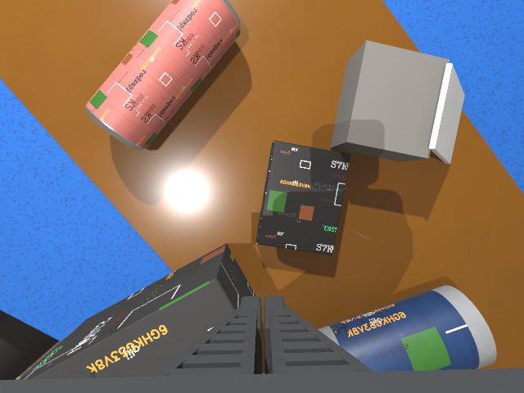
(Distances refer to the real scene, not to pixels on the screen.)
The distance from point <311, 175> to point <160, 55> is 0.150 metres.
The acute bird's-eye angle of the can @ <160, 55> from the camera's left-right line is 50°.
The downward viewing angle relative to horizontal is 85°.
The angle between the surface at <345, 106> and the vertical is 0°.
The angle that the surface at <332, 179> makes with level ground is 0°.
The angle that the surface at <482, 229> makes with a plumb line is 90°.
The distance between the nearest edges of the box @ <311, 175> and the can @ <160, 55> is 0.078 metres.
